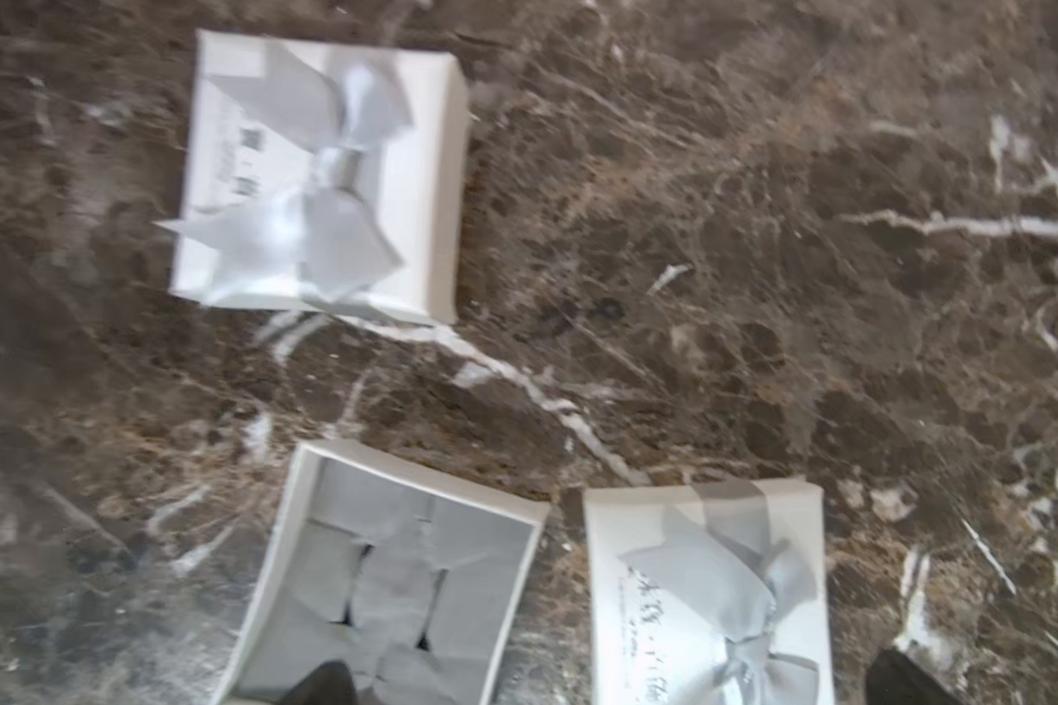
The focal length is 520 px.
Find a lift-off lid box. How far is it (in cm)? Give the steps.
Location: (384, 609)
Opposite edges: (260, 568), (503, 647)
Size in the image = √((503 − 260)² + (647 − 568)²) = 256 px
Actual size ≈ 7.0 cm
Distance = focal length × actual size / size in the image = 520 × 7.0 / 256 = 14.2 cm
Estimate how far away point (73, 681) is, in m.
0.17
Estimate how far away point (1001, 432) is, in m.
0.19
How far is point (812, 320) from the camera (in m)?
0.19
